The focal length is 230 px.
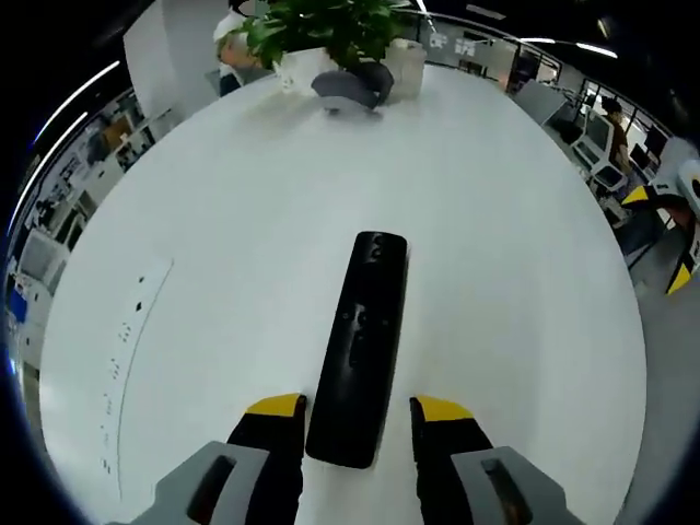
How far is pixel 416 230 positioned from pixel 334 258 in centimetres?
7.3

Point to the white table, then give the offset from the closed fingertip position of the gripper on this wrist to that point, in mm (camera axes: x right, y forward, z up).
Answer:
(219,252), offset (-127, 57, 75)

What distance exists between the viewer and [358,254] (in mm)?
157

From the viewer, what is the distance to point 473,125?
12.49 inches

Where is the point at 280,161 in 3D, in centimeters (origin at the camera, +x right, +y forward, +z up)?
(-10.0, 24.7, 14.6)

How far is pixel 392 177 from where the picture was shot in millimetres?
224

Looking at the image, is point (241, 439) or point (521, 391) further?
point (521, 391)

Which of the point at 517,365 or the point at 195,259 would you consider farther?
the point at 195,259

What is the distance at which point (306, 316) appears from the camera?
15.3 cm

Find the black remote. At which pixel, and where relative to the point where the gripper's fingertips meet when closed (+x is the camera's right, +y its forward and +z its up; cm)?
(360,346), offset (0.2, -1.3, 1.8)

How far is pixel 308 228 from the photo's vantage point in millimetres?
190

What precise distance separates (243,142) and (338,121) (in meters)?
0.156

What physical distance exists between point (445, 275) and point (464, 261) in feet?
0.073

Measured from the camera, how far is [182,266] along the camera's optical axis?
0.175 meters

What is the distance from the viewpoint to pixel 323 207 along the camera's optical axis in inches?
7.98

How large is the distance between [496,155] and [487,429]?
33.9 cm

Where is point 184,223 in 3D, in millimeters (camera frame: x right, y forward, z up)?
(-204, 204, 64)

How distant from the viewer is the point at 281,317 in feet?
0.499

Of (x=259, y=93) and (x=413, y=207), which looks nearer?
(x=413, y=207)
